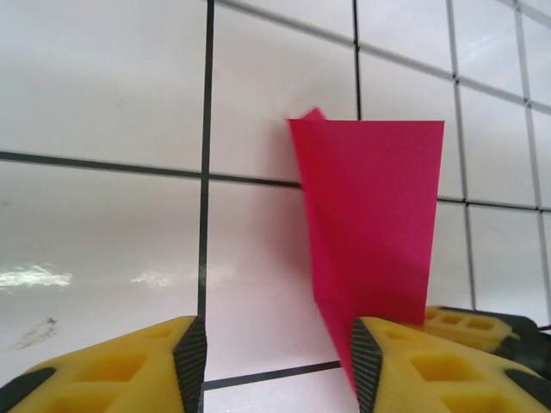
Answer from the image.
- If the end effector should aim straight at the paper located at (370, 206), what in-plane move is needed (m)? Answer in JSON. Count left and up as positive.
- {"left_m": -0.04, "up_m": 0.01}
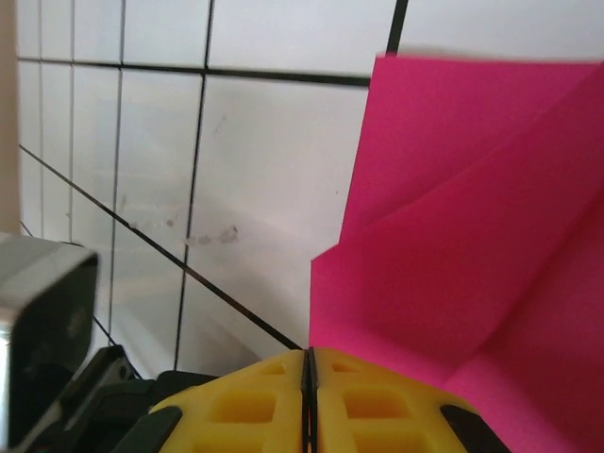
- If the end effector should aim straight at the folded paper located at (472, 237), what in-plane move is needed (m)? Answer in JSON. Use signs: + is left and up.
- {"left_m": -0.04, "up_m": 0.03}
